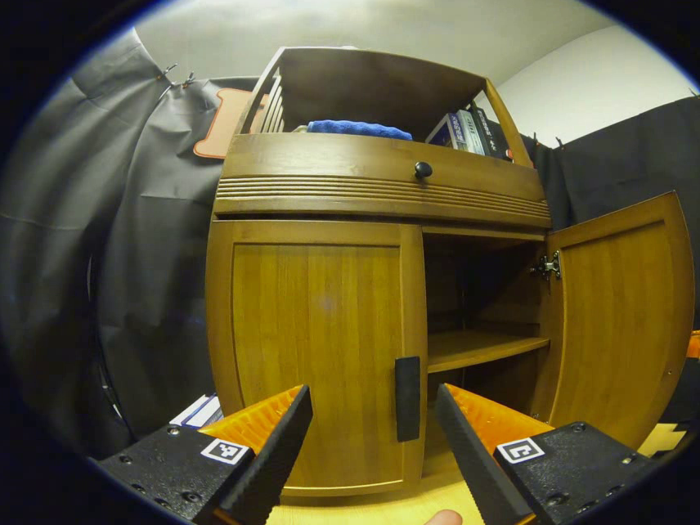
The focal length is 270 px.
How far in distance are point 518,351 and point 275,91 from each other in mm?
822

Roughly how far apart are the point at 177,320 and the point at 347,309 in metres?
0.491

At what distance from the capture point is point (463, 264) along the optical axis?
687mm

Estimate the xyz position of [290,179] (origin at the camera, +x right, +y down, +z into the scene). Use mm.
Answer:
(-77, -119, 312)

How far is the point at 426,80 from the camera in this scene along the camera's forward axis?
522 mm

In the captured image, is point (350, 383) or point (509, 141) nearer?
point (350, 383)

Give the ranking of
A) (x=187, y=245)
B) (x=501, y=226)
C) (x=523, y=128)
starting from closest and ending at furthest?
(x=501, y=226) → (x=187, y=245) → (x=523, y=128)

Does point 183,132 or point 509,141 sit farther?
point 183,132

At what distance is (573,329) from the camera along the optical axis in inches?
11.74

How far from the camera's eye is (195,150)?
0.585 m

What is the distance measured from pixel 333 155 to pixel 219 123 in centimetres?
57.3

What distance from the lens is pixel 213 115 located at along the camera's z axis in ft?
2.033

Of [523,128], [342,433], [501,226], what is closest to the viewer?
[342,433]

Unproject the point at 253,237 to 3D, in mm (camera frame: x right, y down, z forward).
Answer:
(-112, -33, 288)

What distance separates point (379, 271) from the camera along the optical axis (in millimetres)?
309

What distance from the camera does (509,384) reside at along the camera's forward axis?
0.443 m

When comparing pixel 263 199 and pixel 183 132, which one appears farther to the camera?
pixel 183 132

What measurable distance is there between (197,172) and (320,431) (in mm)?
718

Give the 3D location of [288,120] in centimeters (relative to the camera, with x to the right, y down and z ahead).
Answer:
(-20.6, -50.7, 70.0)

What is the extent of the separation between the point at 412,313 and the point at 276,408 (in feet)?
0.731

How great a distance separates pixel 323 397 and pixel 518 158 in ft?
1.970

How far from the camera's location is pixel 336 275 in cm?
29.9

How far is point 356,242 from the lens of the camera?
0.309 metres
